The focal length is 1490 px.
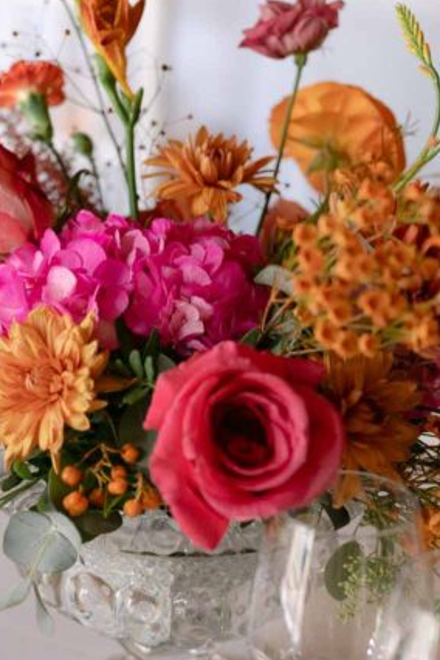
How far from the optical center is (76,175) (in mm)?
863

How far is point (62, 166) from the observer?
87 centimetres

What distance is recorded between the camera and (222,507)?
67cm

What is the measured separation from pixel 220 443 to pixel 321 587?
0.09m

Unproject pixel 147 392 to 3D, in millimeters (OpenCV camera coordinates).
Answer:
(-37, 32, 757)

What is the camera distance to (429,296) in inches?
27.7

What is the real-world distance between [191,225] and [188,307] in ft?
0.24

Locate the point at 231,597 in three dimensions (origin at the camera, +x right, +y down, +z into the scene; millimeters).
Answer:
(7, 150, 833)

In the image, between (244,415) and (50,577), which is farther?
(50,577)

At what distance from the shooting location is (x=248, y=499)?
0.67m

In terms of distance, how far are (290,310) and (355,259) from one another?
0.11 metres

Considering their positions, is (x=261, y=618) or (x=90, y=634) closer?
(x=261, y=618)

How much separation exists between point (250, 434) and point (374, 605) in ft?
0.33

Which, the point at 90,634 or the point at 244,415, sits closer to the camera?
the point at 244,415

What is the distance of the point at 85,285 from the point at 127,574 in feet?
0.57

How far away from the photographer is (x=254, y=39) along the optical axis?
799 millimetres

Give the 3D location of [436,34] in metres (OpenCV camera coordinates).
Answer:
(0.41, -0.56, 2.84)

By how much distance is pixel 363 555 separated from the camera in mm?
702

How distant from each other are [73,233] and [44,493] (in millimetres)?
139

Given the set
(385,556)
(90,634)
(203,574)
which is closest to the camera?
(385,556)

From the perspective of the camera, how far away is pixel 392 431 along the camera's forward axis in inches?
29.5

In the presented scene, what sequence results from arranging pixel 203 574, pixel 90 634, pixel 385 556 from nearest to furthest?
1. pixel 385 556
2. pixel 203 574
3. pixel 90 634

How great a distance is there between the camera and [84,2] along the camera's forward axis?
778 millimetres
